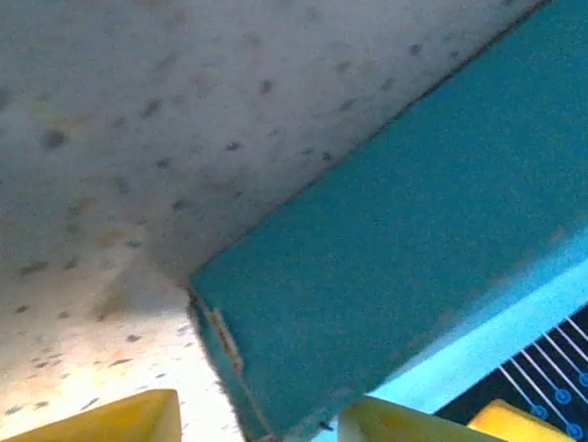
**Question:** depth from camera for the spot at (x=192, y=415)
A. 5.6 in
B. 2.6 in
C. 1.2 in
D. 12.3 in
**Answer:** A

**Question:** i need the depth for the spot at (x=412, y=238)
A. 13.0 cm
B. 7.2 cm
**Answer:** B

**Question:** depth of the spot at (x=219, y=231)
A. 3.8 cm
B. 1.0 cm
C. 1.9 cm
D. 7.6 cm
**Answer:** D

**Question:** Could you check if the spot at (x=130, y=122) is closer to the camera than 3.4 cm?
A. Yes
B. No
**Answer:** B

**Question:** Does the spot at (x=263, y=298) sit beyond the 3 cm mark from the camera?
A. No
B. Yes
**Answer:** B

